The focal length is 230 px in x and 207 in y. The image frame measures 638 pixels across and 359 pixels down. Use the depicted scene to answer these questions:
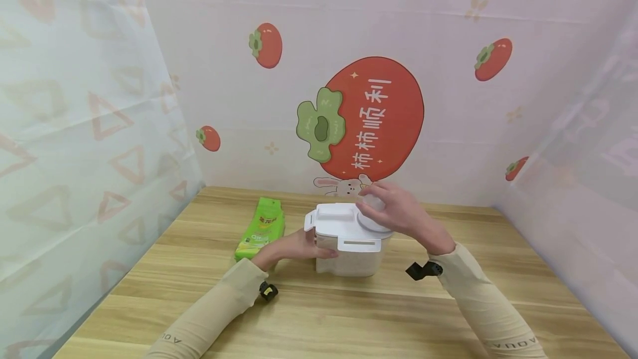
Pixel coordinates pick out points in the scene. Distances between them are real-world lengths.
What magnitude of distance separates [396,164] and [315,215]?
0.349 metres

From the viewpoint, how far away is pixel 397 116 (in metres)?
0.602

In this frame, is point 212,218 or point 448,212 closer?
point 212,218

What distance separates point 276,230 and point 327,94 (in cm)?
41.3

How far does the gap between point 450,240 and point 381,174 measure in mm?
371

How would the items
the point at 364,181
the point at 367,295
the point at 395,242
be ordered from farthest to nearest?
the point at 364,181 > the point at 395,242 > the point at 367,295

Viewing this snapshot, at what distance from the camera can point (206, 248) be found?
1.942 feet

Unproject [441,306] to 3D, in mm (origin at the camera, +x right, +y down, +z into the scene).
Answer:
(249, 289, 476)

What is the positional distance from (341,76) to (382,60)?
0.099 metres

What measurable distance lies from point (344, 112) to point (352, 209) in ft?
0.968

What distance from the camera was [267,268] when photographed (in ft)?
1.487

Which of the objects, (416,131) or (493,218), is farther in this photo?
(493,218)

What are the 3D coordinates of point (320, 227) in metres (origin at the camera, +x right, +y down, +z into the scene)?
(0.002, 0.104, 0.451)

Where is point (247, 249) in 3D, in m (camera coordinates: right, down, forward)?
(-0.174, 0.184, 0.557)

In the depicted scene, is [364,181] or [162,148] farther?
[364,181]

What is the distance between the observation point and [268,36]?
1.627 feet

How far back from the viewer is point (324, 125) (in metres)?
0.633

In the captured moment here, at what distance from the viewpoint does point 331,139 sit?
2.163ft

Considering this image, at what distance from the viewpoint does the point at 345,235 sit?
0.440m

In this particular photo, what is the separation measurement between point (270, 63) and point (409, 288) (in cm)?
63.9

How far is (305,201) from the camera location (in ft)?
2.583

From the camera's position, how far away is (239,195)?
0.769 meters

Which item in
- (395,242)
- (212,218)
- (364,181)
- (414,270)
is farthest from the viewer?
(364,181)
